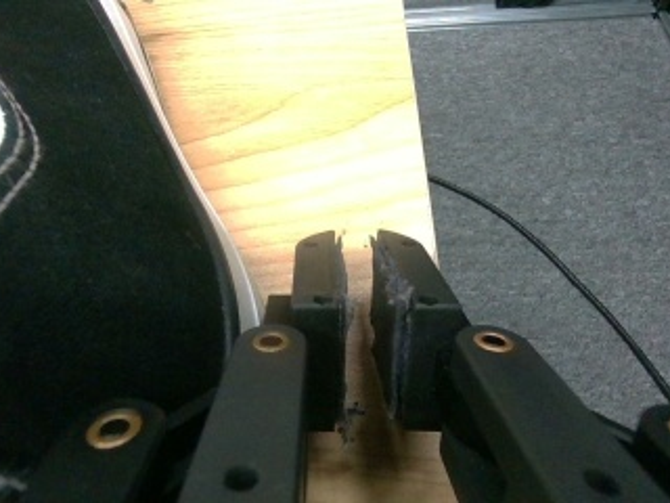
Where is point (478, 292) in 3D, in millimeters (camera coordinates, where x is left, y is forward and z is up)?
(-245, 799, -70)

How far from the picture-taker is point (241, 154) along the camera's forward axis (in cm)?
14.5

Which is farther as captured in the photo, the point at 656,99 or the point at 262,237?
the point at 656,99

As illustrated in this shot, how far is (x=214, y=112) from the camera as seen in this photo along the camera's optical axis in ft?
0.511

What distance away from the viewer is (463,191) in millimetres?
901

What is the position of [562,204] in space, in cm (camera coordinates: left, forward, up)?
(-42.4, 87.5, 8.8)

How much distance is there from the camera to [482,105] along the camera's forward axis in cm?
102.2

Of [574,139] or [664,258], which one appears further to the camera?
[574,139]

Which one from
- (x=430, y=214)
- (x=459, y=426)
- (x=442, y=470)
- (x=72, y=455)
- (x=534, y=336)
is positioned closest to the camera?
(x=72, y=455)

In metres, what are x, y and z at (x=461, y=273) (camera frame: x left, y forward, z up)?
(-0.222, 0.819, -0.039)

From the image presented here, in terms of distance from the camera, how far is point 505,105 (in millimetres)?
1017

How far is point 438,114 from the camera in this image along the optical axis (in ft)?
3.345

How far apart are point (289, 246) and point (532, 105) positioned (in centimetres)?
103.7

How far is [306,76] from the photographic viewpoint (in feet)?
0.530

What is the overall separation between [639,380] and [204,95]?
2.576 ft

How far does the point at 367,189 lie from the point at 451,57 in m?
1.112

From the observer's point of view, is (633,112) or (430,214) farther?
(633,112)

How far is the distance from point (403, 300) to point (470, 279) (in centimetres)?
76.8

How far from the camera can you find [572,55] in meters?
1.088

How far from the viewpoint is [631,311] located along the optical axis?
761mm

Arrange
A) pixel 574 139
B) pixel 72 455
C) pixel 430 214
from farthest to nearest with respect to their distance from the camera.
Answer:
pixel 574 139 > pixel 430 214 > pixel 72 455

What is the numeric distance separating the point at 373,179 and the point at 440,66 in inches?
42.57

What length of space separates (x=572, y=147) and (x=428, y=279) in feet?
3.289
